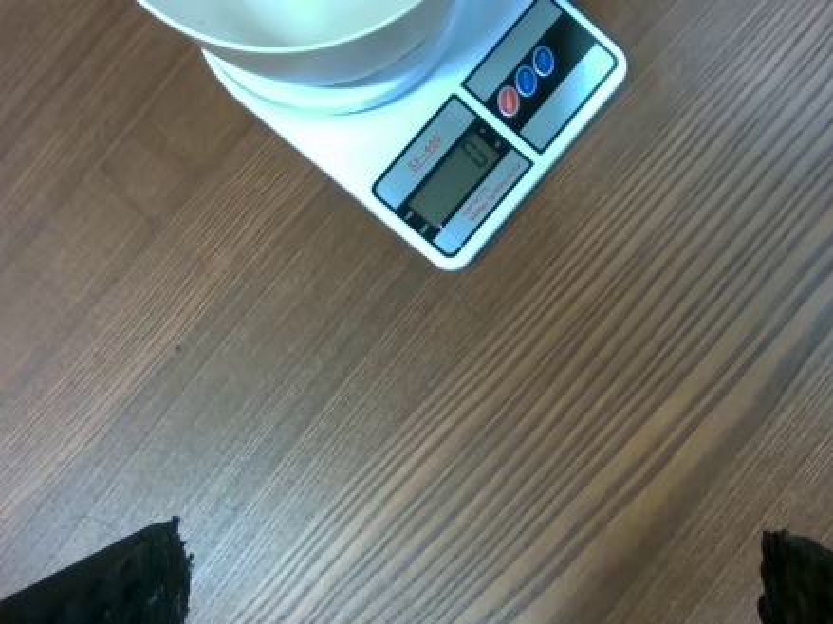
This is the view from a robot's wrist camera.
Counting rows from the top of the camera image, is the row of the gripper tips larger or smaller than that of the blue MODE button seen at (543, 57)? Larger
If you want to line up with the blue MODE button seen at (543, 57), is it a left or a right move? Right
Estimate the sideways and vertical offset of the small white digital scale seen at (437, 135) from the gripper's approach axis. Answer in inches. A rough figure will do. Left: 1 in, up: 1 in
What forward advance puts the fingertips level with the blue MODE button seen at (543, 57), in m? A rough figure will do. 0.28 m
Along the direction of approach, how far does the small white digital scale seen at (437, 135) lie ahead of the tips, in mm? 261 mm
